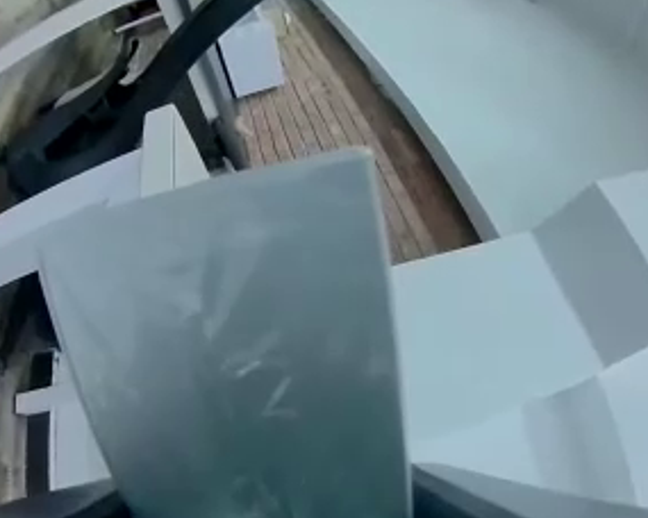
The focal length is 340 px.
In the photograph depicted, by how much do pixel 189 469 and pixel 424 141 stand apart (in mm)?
1391

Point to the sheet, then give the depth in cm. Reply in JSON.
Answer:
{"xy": [244, 351], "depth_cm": 5.4}

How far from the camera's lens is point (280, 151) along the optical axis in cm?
139.4

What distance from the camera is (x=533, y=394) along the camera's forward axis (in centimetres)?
67.8

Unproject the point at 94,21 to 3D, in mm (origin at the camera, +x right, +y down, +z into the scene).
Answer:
(-1486, -1705, 1830)

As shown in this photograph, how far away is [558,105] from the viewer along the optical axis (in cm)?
126.3

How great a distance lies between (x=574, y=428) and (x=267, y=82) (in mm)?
1787

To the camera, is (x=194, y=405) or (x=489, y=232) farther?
(x=489, y=232)

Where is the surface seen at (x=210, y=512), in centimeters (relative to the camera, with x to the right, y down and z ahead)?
(-2.1, 4.9, 5.3)

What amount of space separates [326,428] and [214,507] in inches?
1.09

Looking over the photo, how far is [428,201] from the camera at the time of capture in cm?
121.0

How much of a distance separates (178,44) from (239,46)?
3.710 ft

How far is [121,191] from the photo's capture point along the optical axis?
219 mm

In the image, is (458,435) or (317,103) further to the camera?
(317,103)

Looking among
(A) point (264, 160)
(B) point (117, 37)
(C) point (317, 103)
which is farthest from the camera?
(B) point (117, 37)

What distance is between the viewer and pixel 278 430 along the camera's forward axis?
0.056 metres

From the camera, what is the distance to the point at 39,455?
0.620m

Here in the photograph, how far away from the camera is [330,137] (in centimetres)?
141.8
